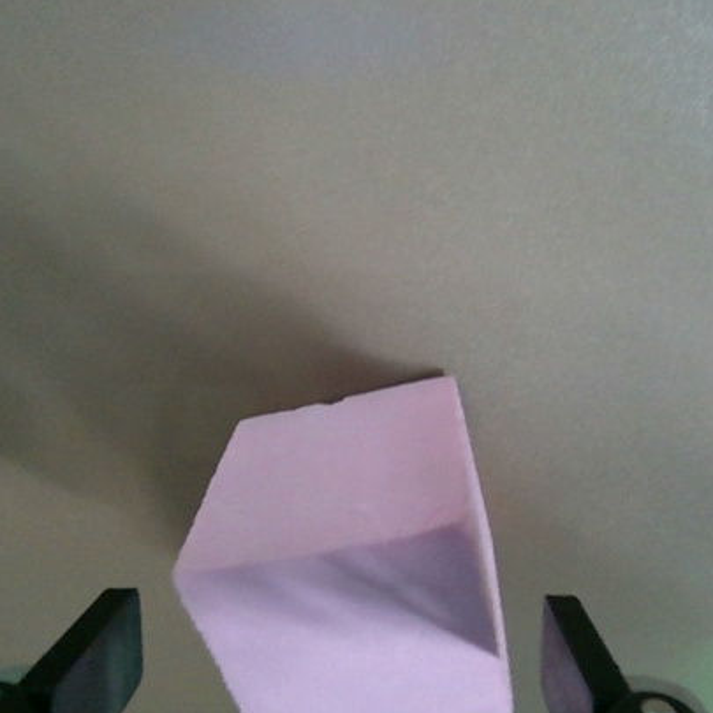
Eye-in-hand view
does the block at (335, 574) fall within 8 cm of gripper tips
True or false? true
